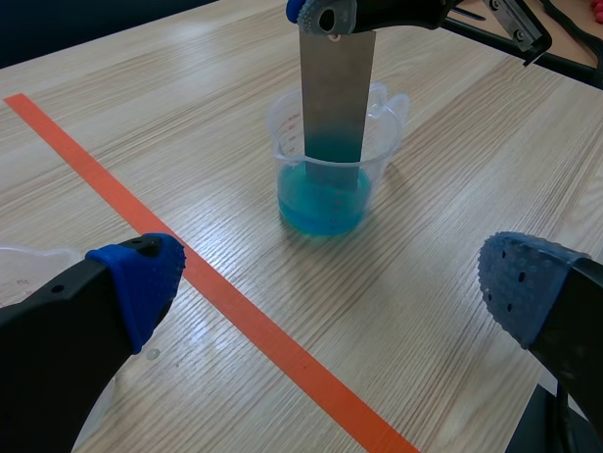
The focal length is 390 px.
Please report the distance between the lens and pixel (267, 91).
roughly 0.444 m
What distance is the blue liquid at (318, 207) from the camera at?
roughly 0.284 m
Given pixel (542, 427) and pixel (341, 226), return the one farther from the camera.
pixel (341, 226)
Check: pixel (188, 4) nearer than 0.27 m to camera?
no
